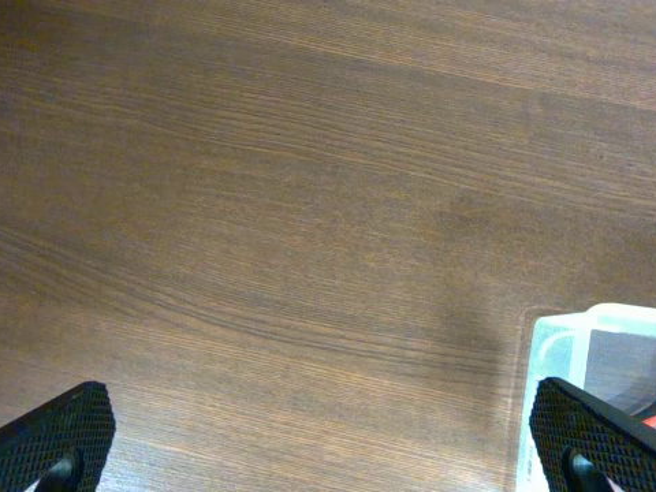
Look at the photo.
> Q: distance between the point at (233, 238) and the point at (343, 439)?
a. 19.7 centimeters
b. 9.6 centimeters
a
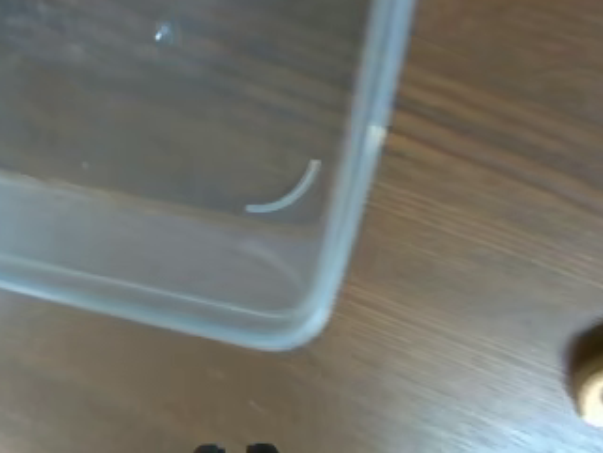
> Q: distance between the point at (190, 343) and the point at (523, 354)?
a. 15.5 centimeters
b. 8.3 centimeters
a
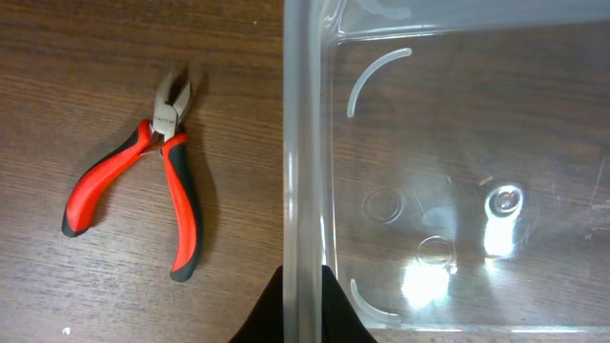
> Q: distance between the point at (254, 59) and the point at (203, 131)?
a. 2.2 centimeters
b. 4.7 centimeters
b
